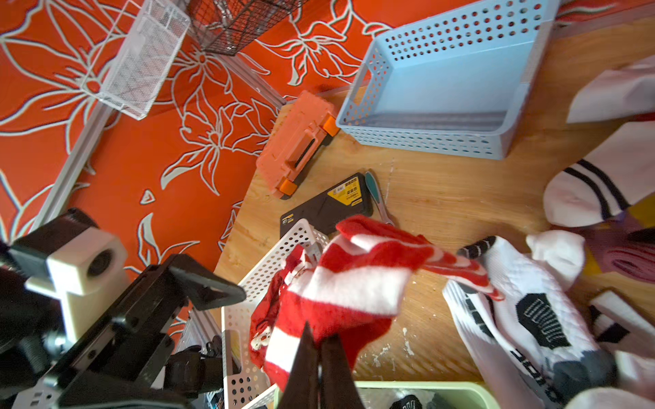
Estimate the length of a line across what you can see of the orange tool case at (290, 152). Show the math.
Actual span ~ 25.8 cm
Edges: (267, 184), (327, 102)
Span in pixels = sqrt((327 - 267)**2 + (184 - 102)**2) = 102 px
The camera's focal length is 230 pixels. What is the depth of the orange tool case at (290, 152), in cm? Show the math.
Distance from the camera = focal length * actual span / span in pixels = 230 * 25.8 / 102 = 58.2 cm
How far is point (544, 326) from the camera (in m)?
0.236
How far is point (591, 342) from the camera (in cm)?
19.1
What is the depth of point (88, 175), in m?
0.589
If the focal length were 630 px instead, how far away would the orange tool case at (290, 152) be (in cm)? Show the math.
Distance from the camera = focal length * actual span / span in pixels = 630 * 25.8 / 102 = 159.4 cm
